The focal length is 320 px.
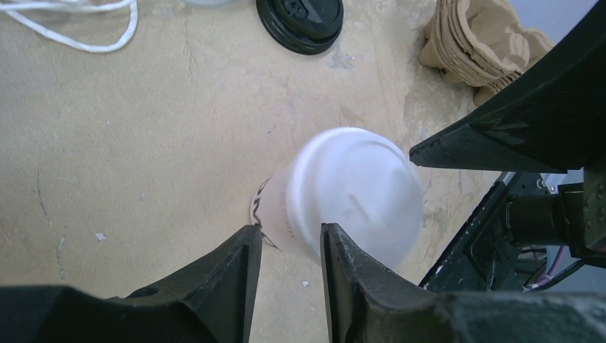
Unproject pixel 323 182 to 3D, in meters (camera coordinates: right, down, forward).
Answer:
(0.011, 0.006, 0.158)

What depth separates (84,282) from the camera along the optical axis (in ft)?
0.693

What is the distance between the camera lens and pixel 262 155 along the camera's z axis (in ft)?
0.927

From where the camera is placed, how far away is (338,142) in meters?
0.166

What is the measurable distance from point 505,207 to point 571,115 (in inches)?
13.16

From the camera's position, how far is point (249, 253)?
0.115 meters

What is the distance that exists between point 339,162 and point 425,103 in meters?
0.272

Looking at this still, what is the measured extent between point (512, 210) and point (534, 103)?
1.105 ft

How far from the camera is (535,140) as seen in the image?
0.137 metres

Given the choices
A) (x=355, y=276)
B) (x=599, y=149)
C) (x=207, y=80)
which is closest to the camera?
(x=355, y=276)

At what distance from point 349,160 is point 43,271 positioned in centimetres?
20.7

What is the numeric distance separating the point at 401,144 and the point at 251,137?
0.177m

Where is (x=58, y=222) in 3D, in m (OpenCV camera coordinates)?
(-0.163, 0.034, 0.210)

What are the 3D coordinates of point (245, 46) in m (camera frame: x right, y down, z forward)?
(-0.053, -0.114, 0.291)

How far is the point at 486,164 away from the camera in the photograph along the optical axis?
0.162 meters

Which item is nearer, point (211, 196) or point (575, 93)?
point (575, 93)

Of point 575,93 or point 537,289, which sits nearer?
point 575,93

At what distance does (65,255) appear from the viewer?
0.687 ft

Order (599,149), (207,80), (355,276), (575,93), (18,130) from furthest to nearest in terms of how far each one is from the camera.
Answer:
(207,80) > (18,130) > (599,149) > (575,93) > (355,276)

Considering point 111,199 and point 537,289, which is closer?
point 111,199

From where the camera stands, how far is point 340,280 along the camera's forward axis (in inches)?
3.56

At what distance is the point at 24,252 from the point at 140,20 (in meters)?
0.185

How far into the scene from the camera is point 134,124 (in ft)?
0.787
